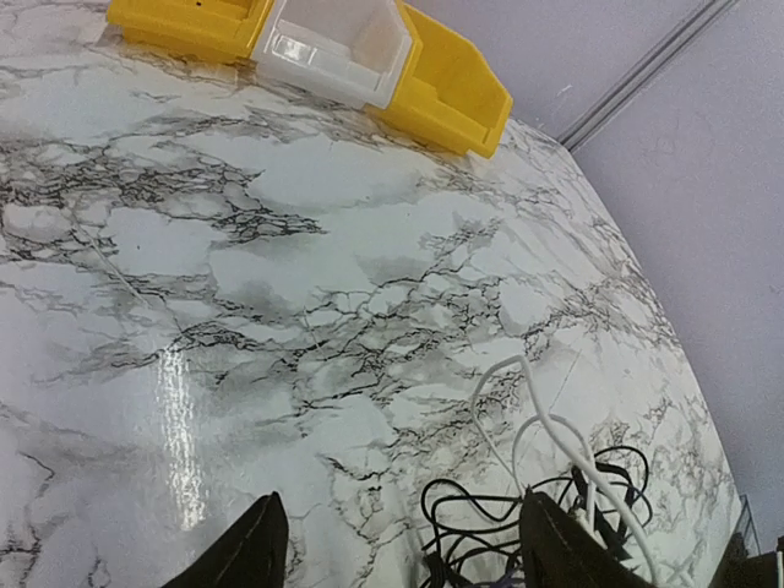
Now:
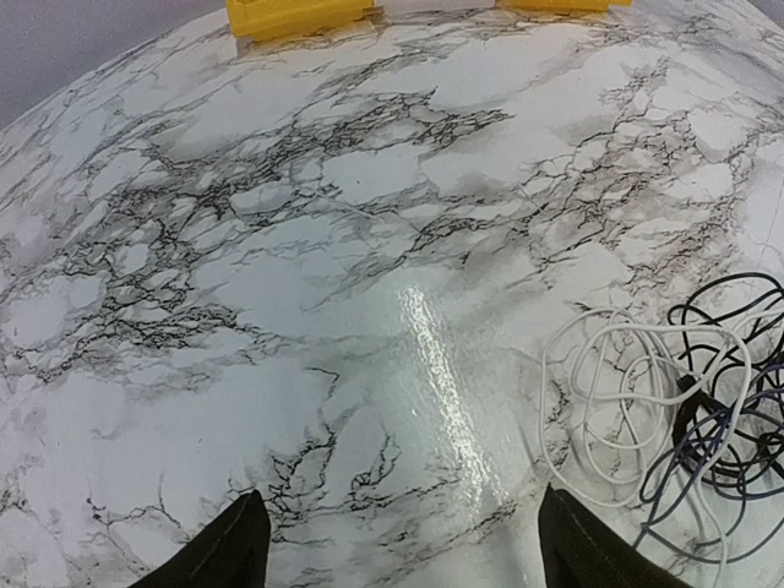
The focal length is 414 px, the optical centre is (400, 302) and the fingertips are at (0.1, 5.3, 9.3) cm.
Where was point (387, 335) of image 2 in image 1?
[115, 442]
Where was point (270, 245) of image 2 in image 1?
[21, 285]
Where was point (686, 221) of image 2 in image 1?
[466, 391]
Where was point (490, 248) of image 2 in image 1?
[251, 374]
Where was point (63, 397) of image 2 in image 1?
out of view
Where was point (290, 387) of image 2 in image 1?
[0, 470]
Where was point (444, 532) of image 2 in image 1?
out of view
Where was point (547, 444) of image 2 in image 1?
out of view
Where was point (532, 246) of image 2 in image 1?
[296, 385]
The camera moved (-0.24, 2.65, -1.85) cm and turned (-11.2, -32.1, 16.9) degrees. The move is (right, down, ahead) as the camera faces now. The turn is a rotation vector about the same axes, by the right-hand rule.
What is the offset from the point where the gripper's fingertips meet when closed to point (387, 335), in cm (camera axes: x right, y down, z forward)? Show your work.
Match in image 1: (115, 442)
Lens distortion: too large to triangulate
Depth by eye ≈ 18.8 cm
Right of the camera = (x - centre x) · depth / focal length = (387 - 400) · 18.8 / 414 = -0.6 cm
Down from the camera = (y - centre y) · depth / focal length = (335 - 302) · 18.8 / 414 = 1.5 cm
From the fingertips = (right, down, depth) - fingertips = (-0.6, 1.5, 18.8) - (0.1, 5.3, 9.3) = (-0.7, -3.8, 9.5) cm
Between the fingers? no
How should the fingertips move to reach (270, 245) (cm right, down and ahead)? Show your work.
Match in image 1: (21, 285)
Lens distortion: too large to triangulate
Depth by eye ≈ 21.4 cm
Right of the camera ≈ -7.0 cm
Down from the camera ≈ -3.0 cm
From the fingertips = (right, down, depth) - fingertips = (-7.0, -3.0, 21.4) - (0.1, 5.3, 9.3) = (-7.1, -8.3, 12.1) cm
Between the fingers? no
